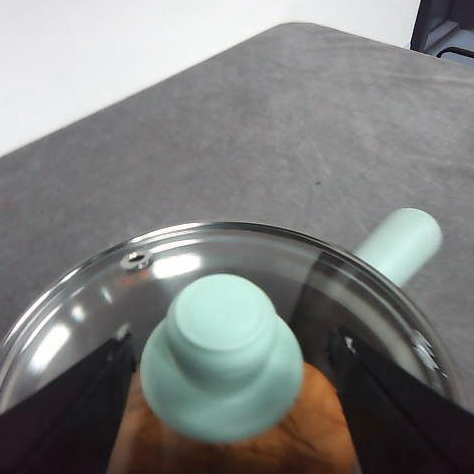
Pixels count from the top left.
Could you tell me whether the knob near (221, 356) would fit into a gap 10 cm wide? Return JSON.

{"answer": true}

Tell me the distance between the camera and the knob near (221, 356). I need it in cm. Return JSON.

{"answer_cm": 11.6}

